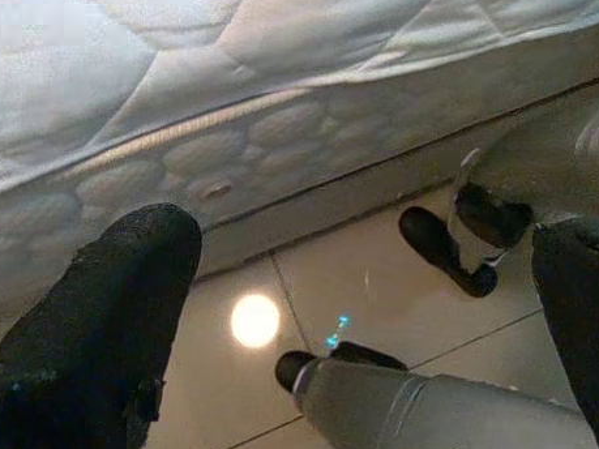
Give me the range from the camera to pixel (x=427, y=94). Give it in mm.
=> 445
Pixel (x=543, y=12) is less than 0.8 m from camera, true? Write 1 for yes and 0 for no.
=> 1
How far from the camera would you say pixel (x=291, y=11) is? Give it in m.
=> 0.314
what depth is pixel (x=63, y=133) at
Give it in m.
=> 0.321
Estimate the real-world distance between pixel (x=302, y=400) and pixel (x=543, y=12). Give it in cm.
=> 39.1
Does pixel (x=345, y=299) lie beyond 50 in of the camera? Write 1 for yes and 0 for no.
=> 0
